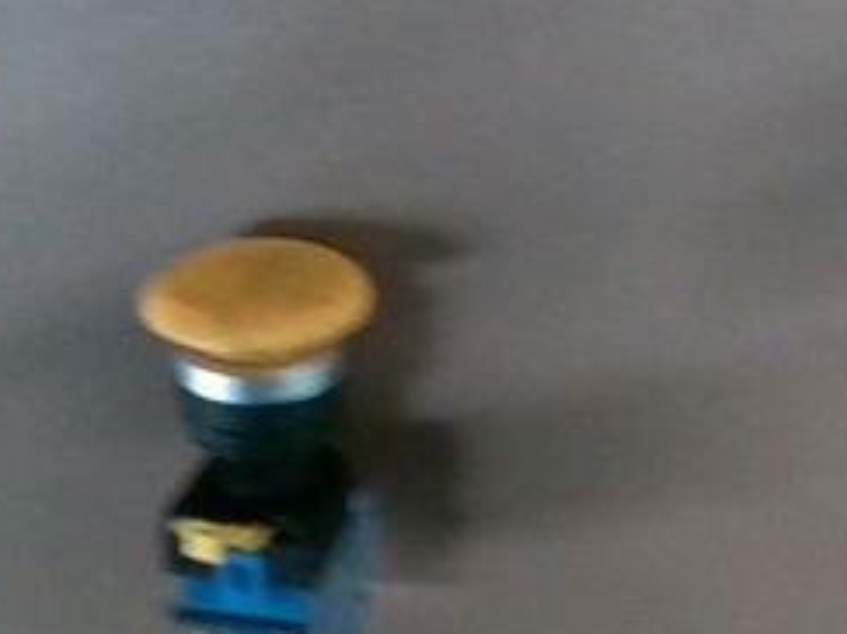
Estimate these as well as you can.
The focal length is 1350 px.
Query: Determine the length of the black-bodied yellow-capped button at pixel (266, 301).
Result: 40 mm
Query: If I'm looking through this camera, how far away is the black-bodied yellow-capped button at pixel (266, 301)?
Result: 233 mm
